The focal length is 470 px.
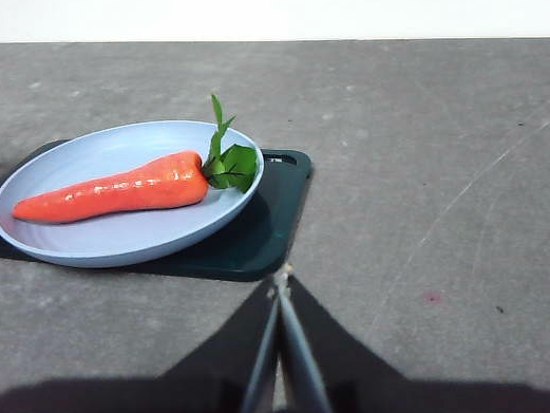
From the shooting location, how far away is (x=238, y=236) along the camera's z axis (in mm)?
336

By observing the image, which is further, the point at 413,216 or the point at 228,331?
the point at 413,216

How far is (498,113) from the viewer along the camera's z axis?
1.554 ft

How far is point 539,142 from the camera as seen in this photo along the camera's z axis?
1.383 feet

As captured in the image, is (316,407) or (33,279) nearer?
(316,407)

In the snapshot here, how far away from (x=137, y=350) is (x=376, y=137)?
0.959 feet

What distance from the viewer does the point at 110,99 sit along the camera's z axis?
23.05 inches

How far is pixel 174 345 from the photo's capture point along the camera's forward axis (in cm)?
27.0

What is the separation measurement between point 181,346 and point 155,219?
11.8 cm

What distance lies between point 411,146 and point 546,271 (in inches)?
6.91

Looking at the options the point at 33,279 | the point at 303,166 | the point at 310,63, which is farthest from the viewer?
the point at 310,63

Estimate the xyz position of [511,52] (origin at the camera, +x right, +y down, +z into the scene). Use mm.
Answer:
(310, -203, 620)

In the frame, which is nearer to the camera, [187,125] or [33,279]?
[33,279]

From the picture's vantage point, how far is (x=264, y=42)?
73.8 cm

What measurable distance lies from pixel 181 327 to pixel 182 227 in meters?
0.087

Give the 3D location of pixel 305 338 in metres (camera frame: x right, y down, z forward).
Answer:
(0.006, 0.026, 0.093)

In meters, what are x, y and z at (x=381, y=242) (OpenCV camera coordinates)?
(0.074, 0.025, 0.329)

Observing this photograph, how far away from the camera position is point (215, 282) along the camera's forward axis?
1.013ft

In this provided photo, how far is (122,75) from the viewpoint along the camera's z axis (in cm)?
65.3

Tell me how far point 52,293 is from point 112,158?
0.148 m

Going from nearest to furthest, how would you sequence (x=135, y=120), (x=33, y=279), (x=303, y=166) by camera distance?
(x=33, y=279)
(x=303, y=166)
(x=135, y=120)

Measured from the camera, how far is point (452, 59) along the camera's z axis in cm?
61.3

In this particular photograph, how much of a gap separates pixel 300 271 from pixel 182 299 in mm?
77
